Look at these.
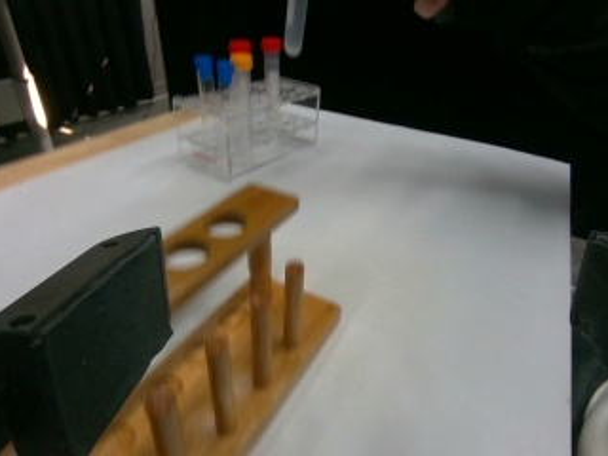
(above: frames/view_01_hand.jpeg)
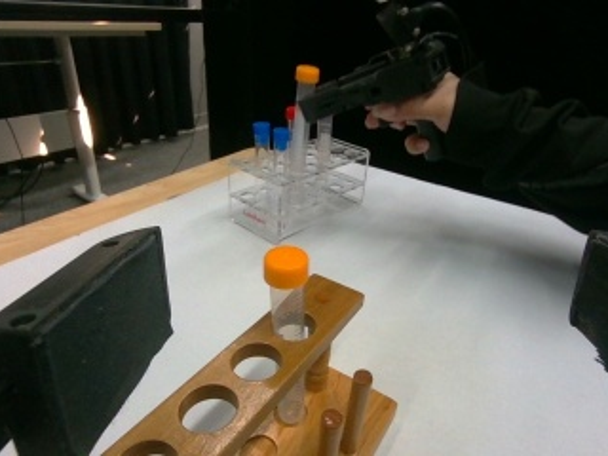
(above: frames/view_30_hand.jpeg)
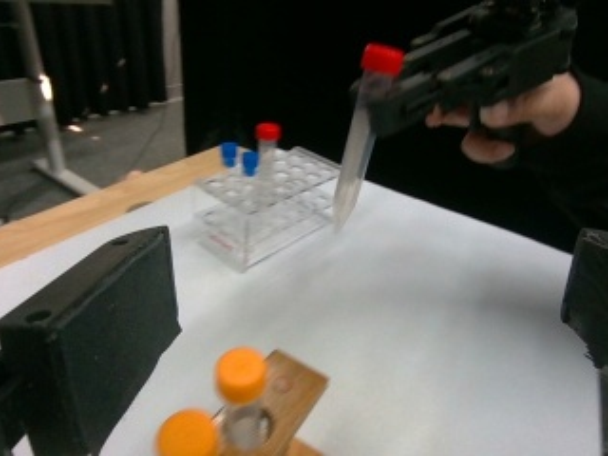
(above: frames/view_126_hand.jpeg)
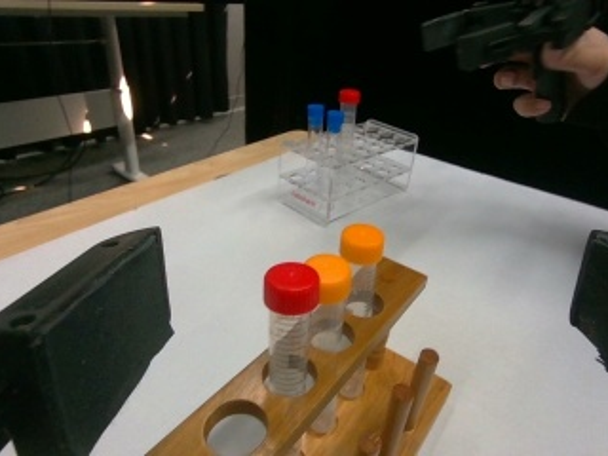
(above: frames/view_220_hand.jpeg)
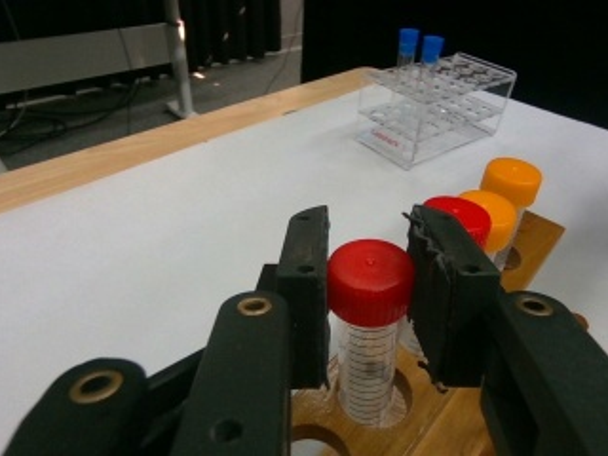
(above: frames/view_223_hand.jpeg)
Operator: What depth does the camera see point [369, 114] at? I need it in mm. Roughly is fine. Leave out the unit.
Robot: 419
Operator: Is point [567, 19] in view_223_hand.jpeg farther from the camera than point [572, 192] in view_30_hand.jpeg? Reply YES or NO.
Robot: YES
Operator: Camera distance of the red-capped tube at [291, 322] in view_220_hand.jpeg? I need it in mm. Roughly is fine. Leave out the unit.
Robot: 152
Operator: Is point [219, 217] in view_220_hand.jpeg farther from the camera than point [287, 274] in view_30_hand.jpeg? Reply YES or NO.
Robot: YES
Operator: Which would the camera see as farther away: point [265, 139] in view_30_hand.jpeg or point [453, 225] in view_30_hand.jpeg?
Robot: point [453, 225] in view_30_hand.jpeg
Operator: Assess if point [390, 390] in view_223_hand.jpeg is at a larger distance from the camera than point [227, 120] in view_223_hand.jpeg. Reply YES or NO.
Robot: NO
